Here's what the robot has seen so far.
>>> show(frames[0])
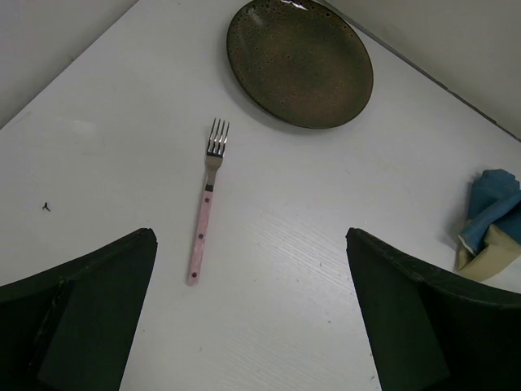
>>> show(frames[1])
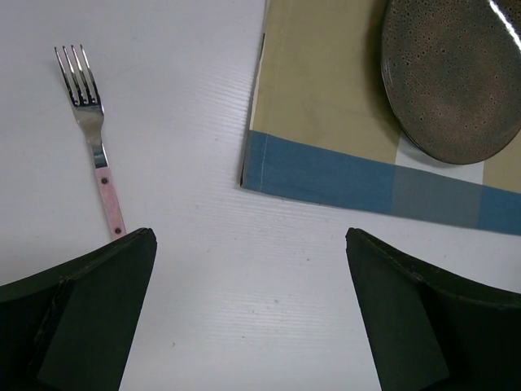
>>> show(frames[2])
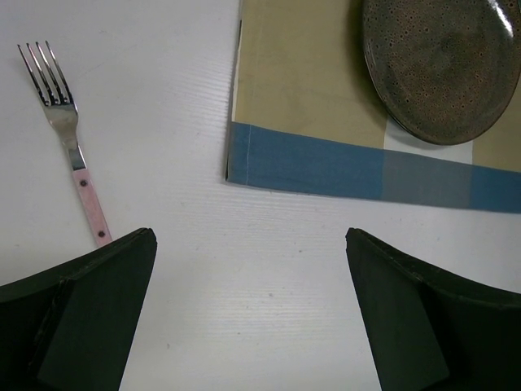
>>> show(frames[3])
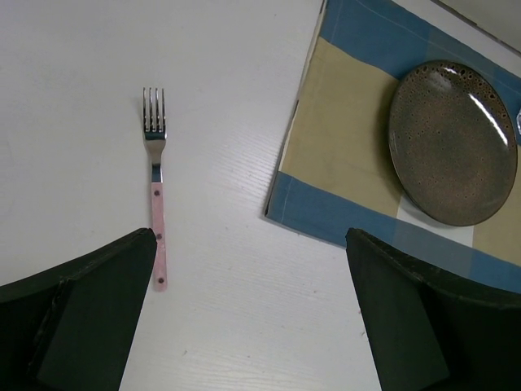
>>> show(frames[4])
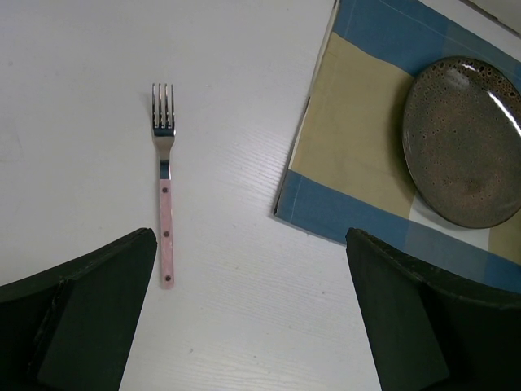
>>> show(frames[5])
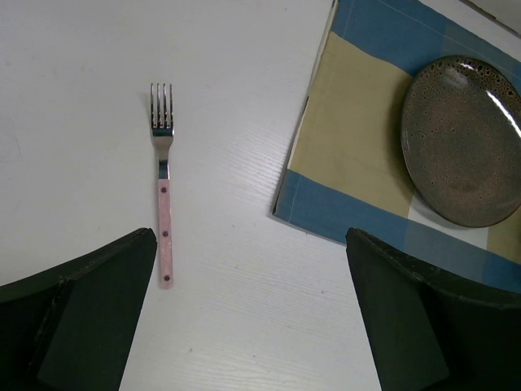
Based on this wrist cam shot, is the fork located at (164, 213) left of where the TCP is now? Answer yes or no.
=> yes
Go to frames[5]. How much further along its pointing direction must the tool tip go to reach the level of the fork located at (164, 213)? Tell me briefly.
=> About 11.9 cm.
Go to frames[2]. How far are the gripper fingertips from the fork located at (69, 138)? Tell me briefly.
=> About 20.9 cm.
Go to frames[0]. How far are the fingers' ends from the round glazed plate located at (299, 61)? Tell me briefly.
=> About 42.8 cm straight-line.
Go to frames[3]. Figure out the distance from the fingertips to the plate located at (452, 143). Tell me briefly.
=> About 44.0 cm straight-line.
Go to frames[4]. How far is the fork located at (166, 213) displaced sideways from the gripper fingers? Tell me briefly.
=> About 9.6 cm to the left.
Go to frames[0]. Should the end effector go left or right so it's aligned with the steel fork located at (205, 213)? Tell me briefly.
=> For the steel fork located at (205, 213), it's left.
